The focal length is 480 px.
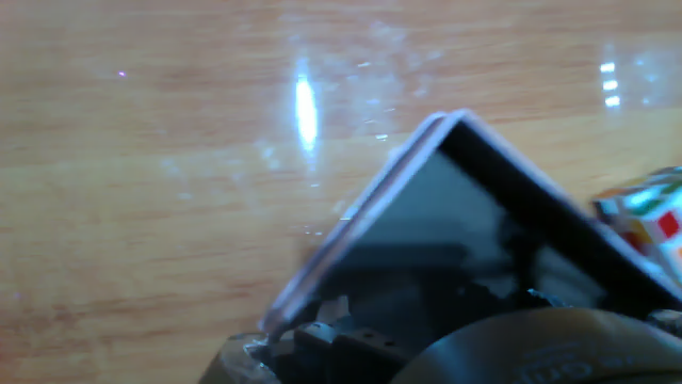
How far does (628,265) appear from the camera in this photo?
23.3cm

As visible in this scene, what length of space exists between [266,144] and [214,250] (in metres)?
0.07

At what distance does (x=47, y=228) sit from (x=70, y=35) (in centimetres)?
11.2

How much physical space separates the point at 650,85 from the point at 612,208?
8.5 cm

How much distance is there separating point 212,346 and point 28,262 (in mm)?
117

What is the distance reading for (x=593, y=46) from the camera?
0.30 meters

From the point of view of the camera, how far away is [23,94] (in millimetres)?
279

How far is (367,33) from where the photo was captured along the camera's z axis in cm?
29.0

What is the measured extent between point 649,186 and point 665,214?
3.7 cm

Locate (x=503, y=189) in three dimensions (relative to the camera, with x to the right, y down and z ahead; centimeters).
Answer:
(8.9, -0.3, 27.8)

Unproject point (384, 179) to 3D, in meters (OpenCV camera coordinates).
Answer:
(0.020, -0.009, 0.265)

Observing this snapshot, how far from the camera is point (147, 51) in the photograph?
0.28 meters

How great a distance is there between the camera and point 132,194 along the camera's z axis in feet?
0.93

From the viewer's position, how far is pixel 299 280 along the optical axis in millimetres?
289

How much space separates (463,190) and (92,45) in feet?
0.76

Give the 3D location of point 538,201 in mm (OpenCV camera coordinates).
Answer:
(97, 3, 247)

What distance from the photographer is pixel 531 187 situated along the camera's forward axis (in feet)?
0.77

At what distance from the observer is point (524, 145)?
0.30 meters
